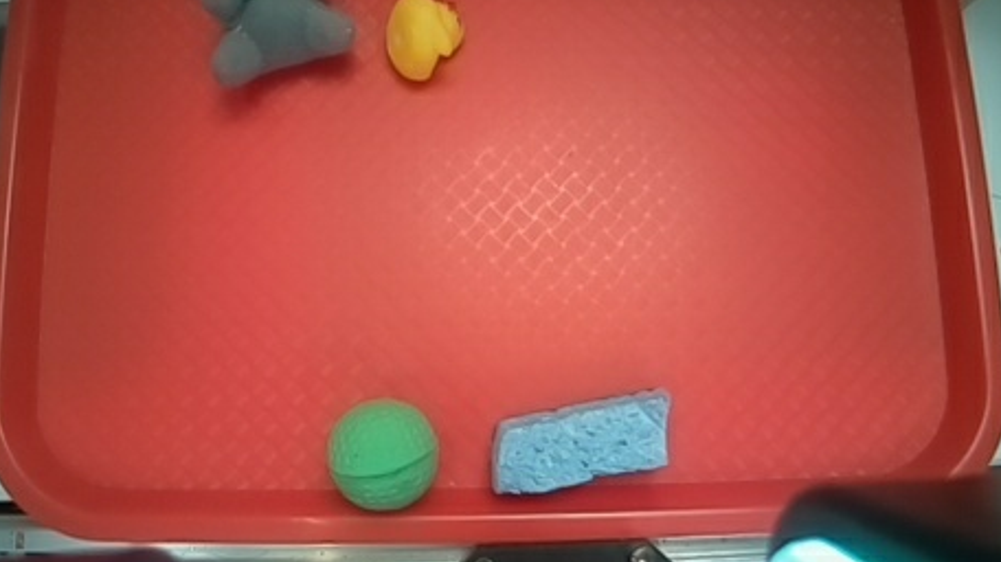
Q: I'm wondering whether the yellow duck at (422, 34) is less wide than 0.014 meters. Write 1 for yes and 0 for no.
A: 0
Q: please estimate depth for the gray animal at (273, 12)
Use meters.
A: approx. 0.274 meters
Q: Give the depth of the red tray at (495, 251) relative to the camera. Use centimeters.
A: approx. 30.1 centimeters
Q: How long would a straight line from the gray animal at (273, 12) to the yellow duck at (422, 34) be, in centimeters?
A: approx. 5.8 centimeters
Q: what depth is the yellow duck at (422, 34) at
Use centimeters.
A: approx. 28.8 centimeters
